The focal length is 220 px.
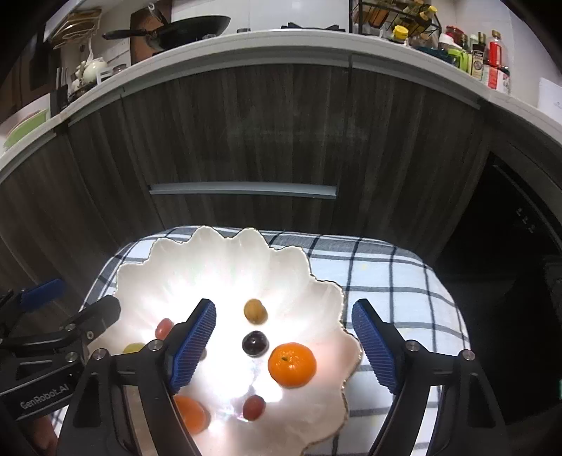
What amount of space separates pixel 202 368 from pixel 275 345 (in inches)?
3.47

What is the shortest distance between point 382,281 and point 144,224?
0.829m

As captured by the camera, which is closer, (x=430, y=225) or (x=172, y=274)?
(x=172, y=274)

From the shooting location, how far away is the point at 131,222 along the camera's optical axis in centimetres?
72.0

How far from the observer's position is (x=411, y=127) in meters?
0.386

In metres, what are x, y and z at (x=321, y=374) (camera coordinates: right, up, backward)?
(0.035, -0.125, -0.175)

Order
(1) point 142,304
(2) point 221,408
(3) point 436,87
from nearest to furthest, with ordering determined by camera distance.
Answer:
(2) point 221,408 < (1) point 142,304 < (3) point 436,87

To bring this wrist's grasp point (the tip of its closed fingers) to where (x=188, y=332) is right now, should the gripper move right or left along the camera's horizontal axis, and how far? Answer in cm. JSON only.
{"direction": "left", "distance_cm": 4.3}

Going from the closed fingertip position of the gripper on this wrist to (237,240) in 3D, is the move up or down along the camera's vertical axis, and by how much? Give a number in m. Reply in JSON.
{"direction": "up", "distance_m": 0.039}

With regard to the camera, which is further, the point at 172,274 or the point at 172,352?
the point at 172,274

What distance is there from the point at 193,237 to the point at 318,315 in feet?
0.582

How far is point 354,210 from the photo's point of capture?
1.918 ft

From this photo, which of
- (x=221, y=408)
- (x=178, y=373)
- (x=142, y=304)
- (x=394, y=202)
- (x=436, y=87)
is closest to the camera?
(x=178, y=373)

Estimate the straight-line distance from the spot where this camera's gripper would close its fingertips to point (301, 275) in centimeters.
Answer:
10.4

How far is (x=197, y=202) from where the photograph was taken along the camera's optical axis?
24.38 inches

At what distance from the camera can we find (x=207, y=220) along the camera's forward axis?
0.671 m

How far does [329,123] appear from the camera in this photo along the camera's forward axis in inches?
16.60

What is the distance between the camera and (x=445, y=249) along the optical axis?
57.0 cm

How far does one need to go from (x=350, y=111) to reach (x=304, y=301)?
0.405 metres

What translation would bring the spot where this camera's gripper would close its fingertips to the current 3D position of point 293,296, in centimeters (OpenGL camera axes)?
(1.0, -2.4, -10.7)

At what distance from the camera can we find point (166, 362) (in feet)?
0.214

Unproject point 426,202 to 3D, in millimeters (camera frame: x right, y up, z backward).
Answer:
(413, 117, -522)

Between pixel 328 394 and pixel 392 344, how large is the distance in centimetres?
11.7

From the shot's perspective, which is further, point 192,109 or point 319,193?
point 319,193

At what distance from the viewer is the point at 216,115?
42.8cm

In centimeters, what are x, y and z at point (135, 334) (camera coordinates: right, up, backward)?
(-18.3, -11.3, -20.2)

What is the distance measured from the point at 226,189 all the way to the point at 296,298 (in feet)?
1.430
